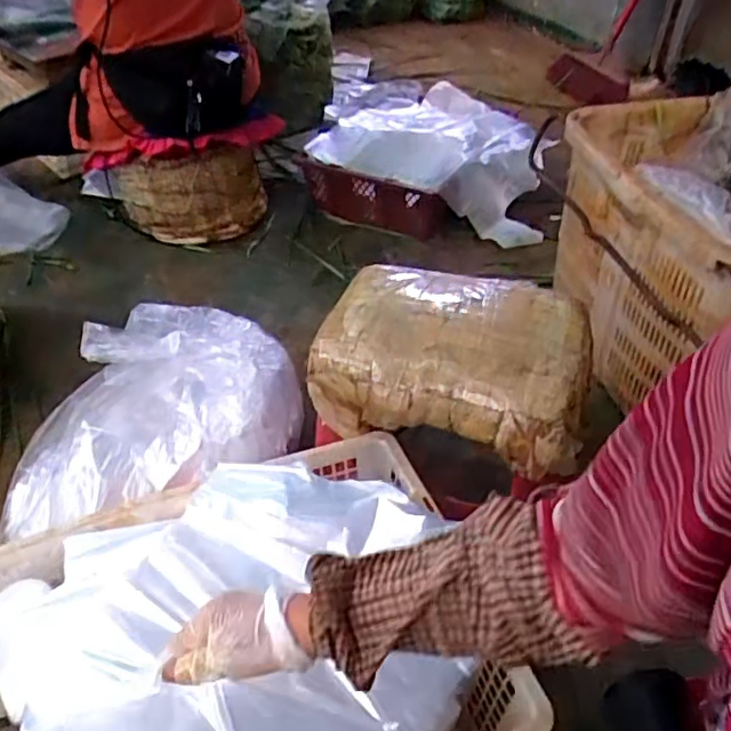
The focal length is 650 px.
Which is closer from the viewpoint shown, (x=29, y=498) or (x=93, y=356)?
(x=29, y=498)

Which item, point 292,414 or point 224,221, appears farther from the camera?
point 224,221

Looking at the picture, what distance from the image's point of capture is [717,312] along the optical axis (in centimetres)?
75.1

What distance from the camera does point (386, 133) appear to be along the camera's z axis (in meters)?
1.522

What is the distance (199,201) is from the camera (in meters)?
1.399

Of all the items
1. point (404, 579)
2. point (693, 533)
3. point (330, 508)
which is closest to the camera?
point (693, 533)

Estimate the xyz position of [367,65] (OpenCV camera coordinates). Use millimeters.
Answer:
(5, -947, 2057)

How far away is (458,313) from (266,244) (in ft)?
2.560

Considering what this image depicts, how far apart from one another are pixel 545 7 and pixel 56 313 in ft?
7.094

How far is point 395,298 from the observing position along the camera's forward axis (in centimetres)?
81.2

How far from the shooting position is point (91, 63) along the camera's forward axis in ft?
3.959

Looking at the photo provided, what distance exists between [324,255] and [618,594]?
3.850 feet

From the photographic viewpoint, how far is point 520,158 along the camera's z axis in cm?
137.3

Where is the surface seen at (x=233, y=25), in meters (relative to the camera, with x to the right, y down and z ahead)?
(-0.264, -0.680, 1.303)

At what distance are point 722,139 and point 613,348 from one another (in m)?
0.370

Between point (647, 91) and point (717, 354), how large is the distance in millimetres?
2245

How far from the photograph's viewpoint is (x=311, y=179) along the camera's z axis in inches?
58.24

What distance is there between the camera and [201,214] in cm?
141.8

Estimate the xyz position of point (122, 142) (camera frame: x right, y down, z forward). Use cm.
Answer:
(-48.2, -44.4, 129.3)

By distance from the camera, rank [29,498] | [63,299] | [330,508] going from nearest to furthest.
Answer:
[330,508] → [29,498] → [63,299]

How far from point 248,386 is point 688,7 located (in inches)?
90.88

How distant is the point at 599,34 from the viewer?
2.066 metres

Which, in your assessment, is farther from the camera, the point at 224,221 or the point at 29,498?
the point at 224,221
